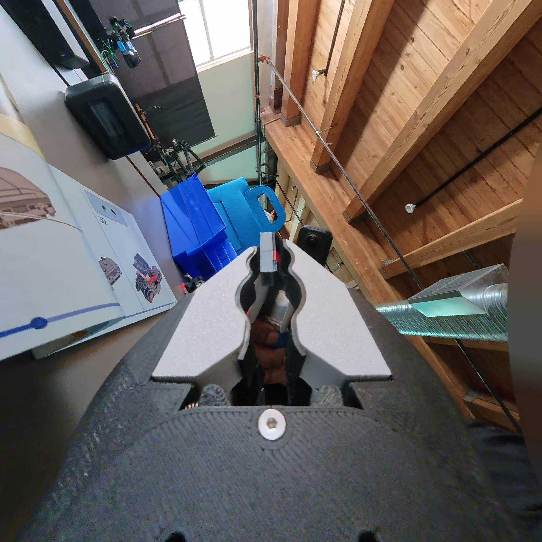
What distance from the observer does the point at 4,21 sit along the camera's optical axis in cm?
21.0

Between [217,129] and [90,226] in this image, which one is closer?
[90,226]

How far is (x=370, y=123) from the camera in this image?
311.5cm

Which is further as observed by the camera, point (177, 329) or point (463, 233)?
point (463, 233)

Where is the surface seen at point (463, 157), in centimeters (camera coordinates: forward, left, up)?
(227.1, -192.4, 113.5)

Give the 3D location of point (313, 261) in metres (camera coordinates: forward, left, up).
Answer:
(0.114, -0.021, 0.005)

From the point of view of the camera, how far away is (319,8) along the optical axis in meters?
3.008

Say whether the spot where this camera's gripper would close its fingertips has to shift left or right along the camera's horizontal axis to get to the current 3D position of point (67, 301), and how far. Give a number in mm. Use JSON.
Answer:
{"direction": "left", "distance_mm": 60}

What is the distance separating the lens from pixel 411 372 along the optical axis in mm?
64

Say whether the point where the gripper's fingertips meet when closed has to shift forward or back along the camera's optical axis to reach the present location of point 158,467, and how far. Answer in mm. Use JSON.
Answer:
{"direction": "back", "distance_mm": 108}

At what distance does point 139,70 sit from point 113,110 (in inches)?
161.05

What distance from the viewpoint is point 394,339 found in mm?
74

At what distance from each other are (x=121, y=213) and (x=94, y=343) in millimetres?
177

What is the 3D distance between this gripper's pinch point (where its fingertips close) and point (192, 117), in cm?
489.2

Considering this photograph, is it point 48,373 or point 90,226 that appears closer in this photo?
point 48,373

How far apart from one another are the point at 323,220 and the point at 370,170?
1.137 m

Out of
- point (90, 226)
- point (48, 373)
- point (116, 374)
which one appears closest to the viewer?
point (116, 374)

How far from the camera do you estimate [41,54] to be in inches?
10.94

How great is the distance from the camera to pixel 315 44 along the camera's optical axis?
335.8cm

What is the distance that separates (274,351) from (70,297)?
20.3 centimetres

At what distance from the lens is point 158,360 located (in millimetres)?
68

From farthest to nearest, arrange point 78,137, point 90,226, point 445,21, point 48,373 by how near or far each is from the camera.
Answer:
point 445,21 → point 78,137 → point 90,226 → point 48,373

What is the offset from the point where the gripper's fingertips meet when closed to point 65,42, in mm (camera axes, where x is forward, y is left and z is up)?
(133, 258, 271)

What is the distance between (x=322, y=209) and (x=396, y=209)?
130.9 centimetres

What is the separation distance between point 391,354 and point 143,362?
75mm

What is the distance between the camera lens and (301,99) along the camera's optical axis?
14.002 ft

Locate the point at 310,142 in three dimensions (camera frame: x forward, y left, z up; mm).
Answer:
(4636, -797, 2621)
